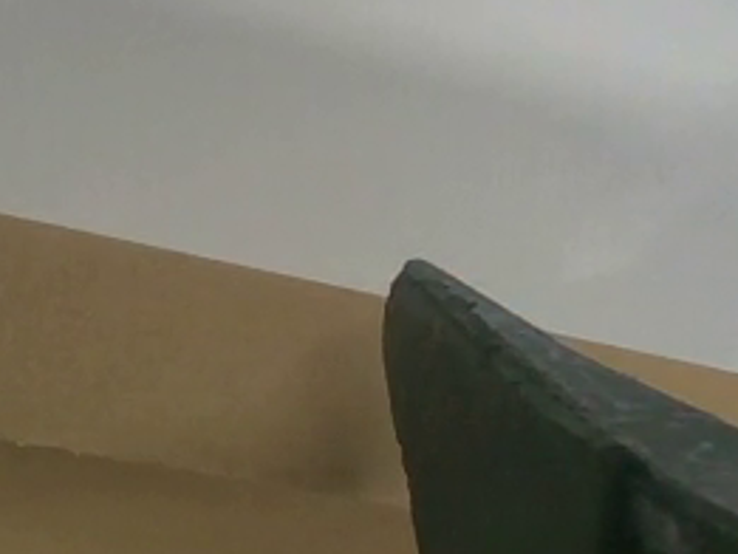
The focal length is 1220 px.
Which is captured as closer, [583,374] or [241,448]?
[583,374]

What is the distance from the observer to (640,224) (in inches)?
14.90

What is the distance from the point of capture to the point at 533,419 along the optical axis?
4.13 inches

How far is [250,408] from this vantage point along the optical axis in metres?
0.172

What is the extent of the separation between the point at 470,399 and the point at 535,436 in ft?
0.054

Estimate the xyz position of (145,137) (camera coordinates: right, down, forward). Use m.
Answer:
(-0.056, -0.035, 0.302)

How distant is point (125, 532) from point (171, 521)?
0.012m

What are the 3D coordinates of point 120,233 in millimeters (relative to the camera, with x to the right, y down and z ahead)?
(-62, -11, 302)

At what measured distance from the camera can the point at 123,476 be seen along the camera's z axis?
1.015ft

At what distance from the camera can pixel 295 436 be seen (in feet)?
0.575

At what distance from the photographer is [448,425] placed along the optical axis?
0.422ft

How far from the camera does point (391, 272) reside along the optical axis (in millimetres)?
340

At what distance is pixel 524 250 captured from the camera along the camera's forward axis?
360 mm

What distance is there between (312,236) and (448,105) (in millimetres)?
53

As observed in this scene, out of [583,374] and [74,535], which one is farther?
[74,535]

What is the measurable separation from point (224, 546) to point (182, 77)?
0.400 ft
